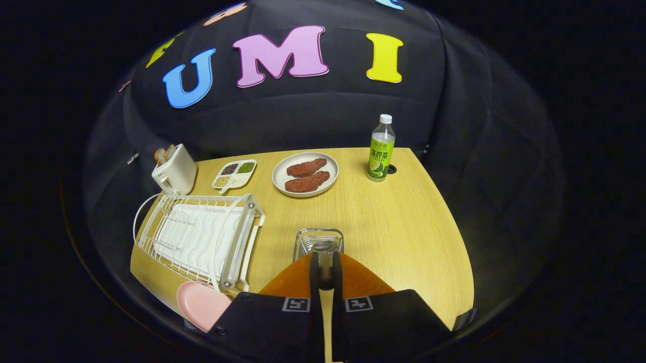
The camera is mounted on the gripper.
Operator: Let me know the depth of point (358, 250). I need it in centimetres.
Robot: Close to 31.5 centimetres.
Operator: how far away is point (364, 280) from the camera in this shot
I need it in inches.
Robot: Depth: 3.5 inches.
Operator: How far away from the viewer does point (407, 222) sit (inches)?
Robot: 13.9 inches from the camera.
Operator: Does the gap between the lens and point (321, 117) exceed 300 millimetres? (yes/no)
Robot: Yes.
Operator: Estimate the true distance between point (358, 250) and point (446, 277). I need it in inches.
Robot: That's roughly 8.7 inches.
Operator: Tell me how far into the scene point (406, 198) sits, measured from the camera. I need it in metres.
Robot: The depth is 0.408 metres.
